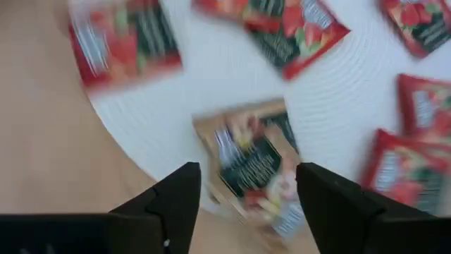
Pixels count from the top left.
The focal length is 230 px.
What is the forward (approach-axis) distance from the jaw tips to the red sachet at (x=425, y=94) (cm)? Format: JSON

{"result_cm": 10.6}

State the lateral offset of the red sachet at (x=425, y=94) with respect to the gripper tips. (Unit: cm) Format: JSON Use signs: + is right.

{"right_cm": 16.9}

